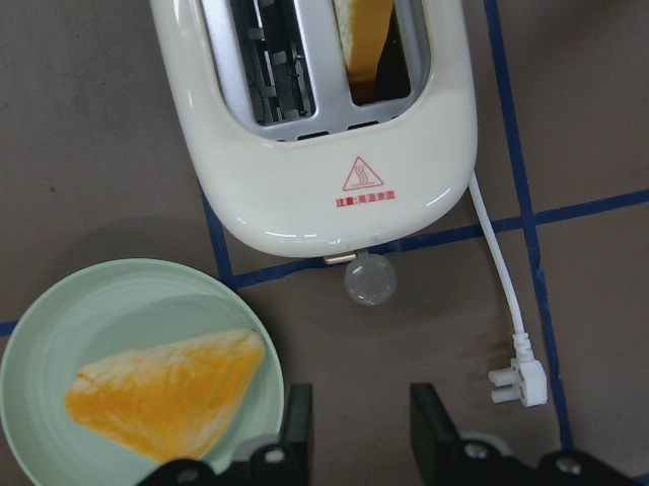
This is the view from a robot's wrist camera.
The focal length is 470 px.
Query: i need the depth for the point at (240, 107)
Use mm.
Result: 198
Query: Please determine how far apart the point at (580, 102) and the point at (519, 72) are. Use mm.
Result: 54
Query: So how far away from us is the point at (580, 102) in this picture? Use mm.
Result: 362
